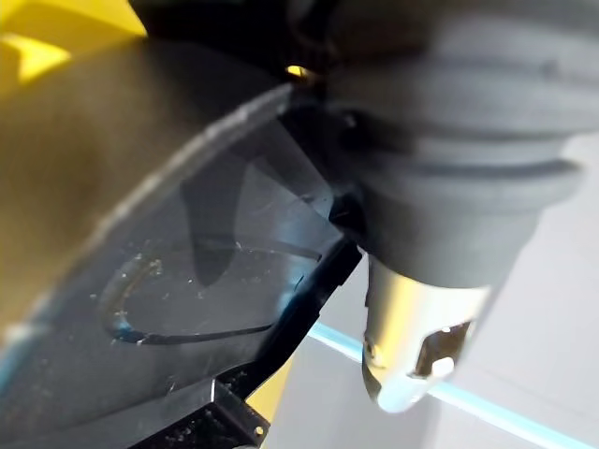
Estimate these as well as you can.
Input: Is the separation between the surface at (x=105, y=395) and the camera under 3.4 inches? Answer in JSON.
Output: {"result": false}
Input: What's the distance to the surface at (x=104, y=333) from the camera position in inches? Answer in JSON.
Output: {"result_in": 4.9}
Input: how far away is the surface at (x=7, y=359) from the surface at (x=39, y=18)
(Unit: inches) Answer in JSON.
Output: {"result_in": 4.2}
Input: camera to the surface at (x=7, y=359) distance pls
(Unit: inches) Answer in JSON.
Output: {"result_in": 3.3}
